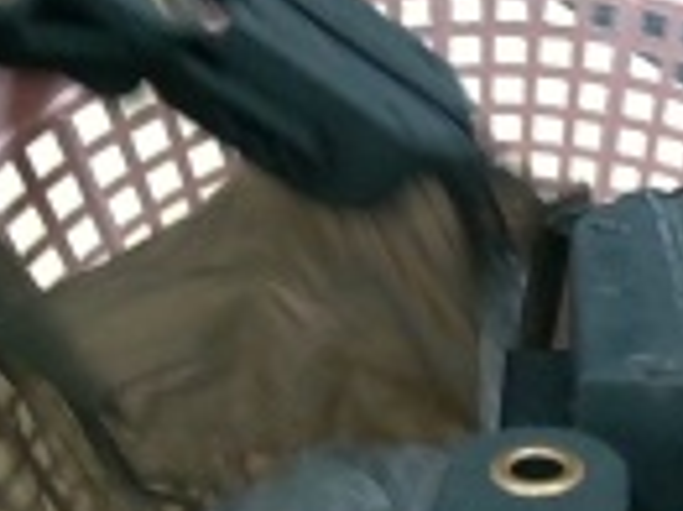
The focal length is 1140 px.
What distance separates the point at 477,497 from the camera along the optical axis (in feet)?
0.225

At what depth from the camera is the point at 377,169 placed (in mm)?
173

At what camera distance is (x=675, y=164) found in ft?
0.967

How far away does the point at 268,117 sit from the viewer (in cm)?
16.9

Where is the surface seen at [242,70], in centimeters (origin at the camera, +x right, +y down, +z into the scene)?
(-1.3, -2.6, 16.6)

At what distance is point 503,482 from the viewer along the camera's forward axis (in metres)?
0.070

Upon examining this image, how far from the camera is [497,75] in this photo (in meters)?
0.297

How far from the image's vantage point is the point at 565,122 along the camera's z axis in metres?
0.301

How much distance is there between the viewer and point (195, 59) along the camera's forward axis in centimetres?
16.3

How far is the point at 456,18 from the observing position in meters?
0.288
